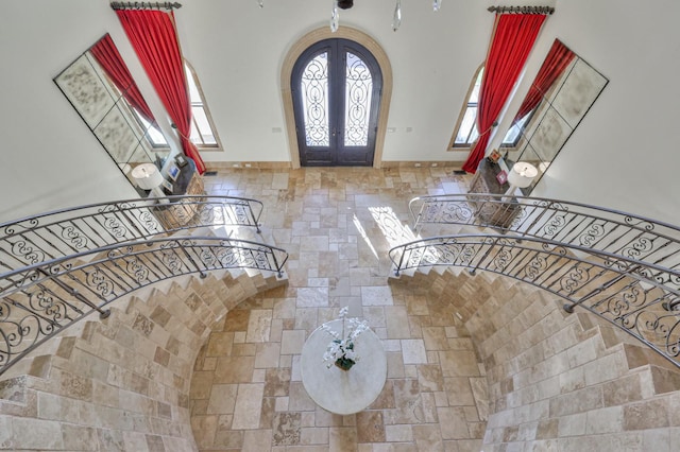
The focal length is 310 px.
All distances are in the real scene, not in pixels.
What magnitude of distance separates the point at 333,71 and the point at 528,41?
2983 mm

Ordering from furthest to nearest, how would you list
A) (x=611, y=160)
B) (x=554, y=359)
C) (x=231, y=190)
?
(x=231, y=190), (x=611, y=160), (x=554, y=359)

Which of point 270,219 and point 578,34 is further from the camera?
point 270,219

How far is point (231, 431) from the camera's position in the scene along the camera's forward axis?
143 inches

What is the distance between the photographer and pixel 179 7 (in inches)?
168

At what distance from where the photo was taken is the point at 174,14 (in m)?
4.39

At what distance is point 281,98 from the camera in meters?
5.41

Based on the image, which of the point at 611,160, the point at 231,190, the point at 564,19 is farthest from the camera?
the point at 231,190

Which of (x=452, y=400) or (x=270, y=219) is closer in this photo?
(x=452, y=400)

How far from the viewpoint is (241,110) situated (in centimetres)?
559

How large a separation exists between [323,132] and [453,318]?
4079 millimetres

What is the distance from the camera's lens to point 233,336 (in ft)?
14.1

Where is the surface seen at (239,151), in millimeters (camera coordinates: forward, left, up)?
(6312, 2025, 1511)

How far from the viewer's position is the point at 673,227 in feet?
8.45

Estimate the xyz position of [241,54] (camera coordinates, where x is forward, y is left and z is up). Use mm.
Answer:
(4809, 1510, 2636)

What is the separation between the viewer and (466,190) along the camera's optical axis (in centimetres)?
627

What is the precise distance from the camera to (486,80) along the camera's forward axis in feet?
16.8

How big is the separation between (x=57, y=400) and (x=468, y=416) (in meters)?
3.96

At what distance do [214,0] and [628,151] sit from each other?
17.6 ft

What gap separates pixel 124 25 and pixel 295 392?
5382 mm

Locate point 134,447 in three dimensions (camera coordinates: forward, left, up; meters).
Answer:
(2.64, 1.73, -1.87)

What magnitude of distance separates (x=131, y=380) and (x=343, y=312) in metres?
2.17

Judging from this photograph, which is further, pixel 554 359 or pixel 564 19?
pixel 564 19
